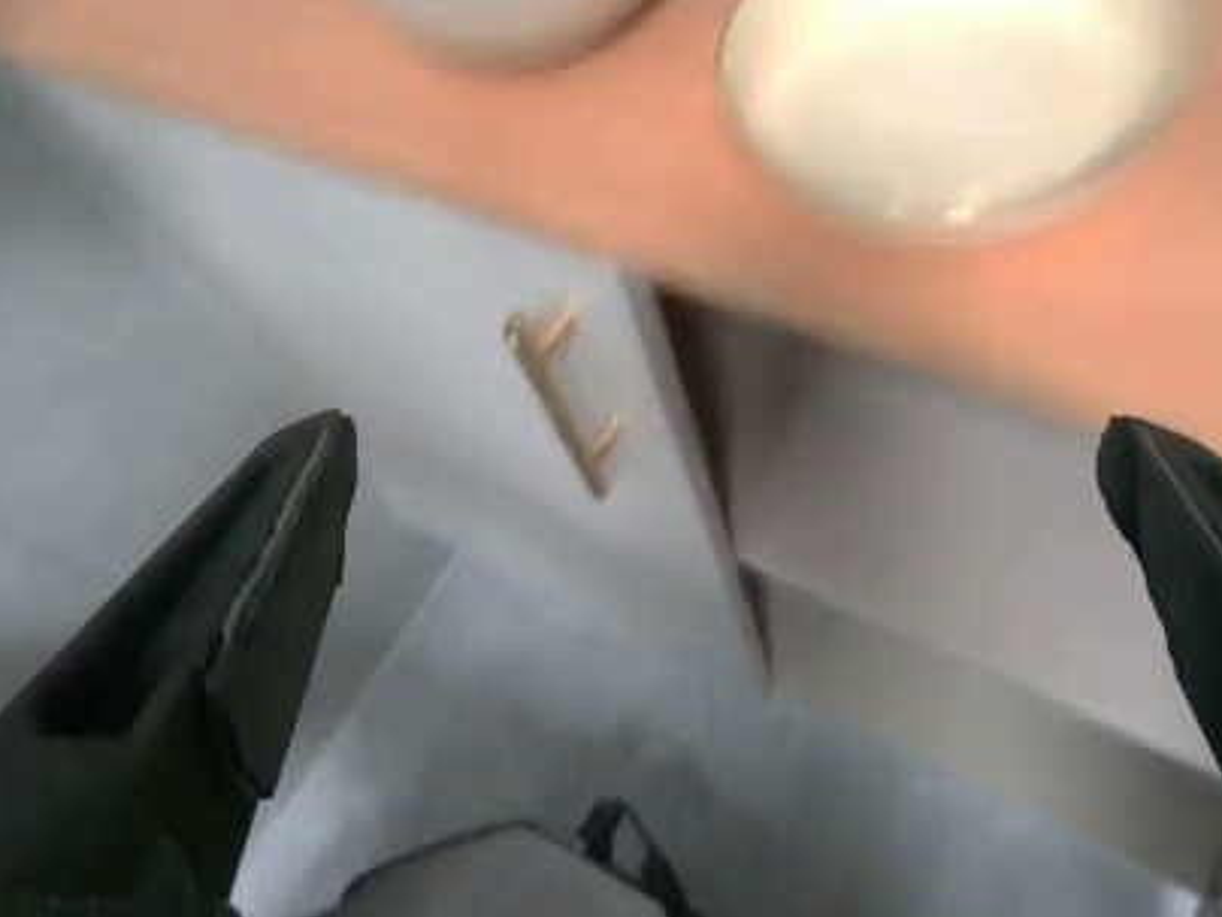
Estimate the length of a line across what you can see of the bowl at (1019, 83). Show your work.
Actual span ≈ 14.4 cm
Endpoints: (724, 83), (1190, 83)
Apparent span = 1190 - 724 = 466 px
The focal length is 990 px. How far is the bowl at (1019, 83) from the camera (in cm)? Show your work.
Depth = focal length * actual span / apparent span = 990 * 14.4 / 466 = 30.6 cm
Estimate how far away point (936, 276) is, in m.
0.308
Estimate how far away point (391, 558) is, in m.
1.052
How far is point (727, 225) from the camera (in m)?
0.335
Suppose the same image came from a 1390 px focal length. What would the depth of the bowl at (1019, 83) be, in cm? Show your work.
Depth = focal length * actual span / apparent span = 1390 * 14.4 / 466 = 43.0 cm
